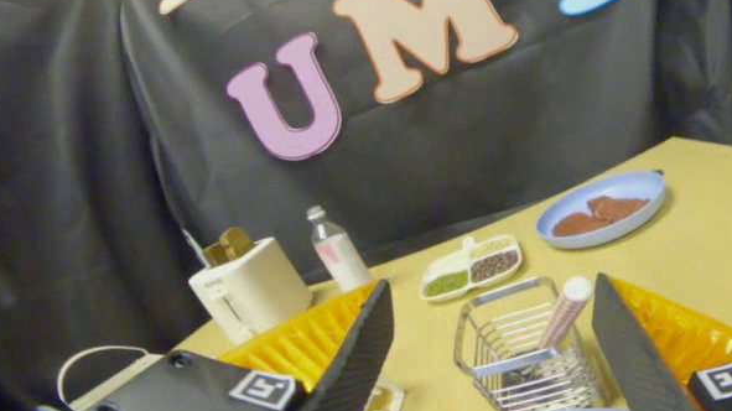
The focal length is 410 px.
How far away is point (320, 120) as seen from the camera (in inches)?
38.35

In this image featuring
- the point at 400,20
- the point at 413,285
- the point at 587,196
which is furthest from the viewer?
the point at 400,20

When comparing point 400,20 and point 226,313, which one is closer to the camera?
point 226,313

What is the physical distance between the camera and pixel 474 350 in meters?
0.366

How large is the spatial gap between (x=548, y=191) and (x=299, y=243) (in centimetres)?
66.0

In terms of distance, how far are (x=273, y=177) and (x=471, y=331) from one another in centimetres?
78.0

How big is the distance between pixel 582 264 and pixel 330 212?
0.719 metres

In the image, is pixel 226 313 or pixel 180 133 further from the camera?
pixel 180 133

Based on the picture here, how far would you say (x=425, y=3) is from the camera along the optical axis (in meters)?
0.796

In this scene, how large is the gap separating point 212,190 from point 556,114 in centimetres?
94.3

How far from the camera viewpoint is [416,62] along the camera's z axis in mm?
849

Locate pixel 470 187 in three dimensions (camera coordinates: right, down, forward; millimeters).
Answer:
(238, -46, 911)

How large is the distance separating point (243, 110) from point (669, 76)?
1.052 meters

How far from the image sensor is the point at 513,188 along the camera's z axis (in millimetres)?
881

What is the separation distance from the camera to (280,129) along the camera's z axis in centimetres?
101.6

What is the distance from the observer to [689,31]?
57.9 centimetres

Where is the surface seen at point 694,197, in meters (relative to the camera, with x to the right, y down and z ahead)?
(0.414, 0.009, 0.399)

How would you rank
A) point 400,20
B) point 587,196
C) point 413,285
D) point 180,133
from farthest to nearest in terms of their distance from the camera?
1. point 180,133
2. point 400,20
3. point 413,285
4. point 587,196

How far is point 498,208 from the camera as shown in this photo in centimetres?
90.7

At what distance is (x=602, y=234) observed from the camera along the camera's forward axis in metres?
0.414

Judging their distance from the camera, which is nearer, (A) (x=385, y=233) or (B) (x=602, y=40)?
(B) (x=602, y=40)

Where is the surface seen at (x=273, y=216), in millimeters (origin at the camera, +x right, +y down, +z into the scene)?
(-256, 40, 1098)

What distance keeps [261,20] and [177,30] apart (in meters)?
0.322
